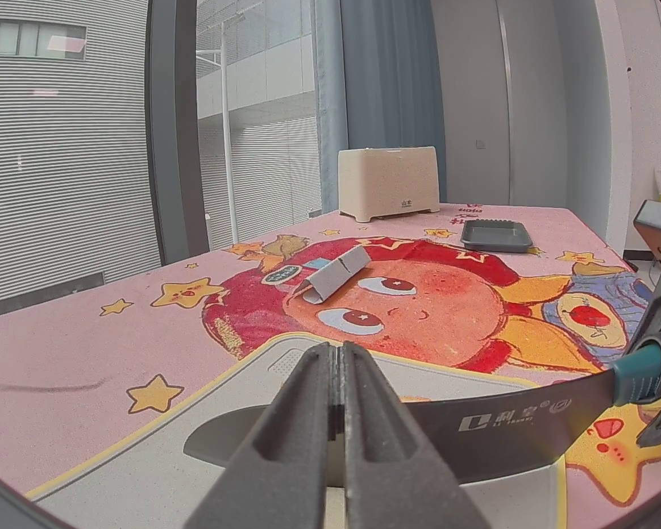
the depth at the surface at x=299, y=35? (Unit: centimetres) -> The depth is 106.1 centimetres.
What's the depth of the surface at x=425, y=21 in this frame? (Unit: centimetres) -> I'd say 184.8 centimetres.
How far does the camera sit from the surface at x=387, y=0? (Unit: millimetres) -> I'd estimate 1235 millimetres.
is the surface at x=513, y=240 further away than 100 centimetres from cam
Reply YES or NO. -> NO
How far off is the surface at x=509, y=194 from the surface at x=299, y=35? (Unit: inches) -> The distance is about 86.1 inches.
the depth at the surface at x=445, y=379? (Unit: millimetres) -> Approximately 181 millimetres.
